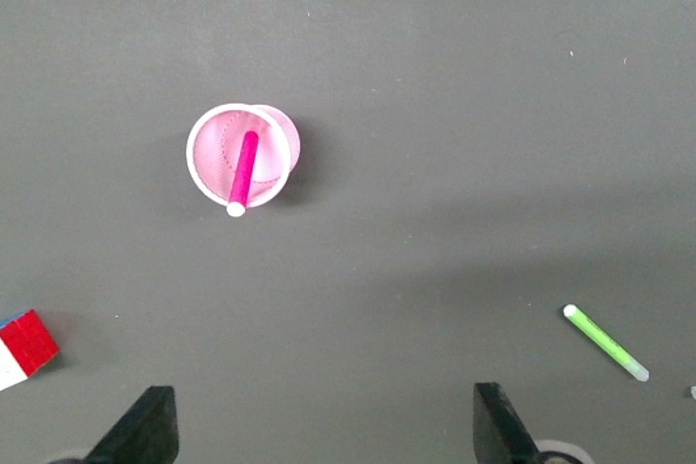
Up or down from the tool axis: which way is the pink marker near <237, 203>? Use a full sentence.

In gripper coordinates, the vertical direction toward the pink marker near <237, 203> is up.

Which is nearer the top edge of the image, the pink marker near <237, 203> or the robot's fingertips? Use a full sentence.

The pink marker near <237, 203> is closer to the top edge than the robot's fingertips.

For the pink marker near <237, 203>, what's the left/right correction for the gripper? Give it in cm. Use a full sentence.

The off-center distance of the pink marker near <237, 203> from the gripper centerline is 9.3 cm to the left.

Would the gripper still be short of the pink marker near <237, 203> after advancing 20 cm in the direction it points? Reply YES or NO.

YES

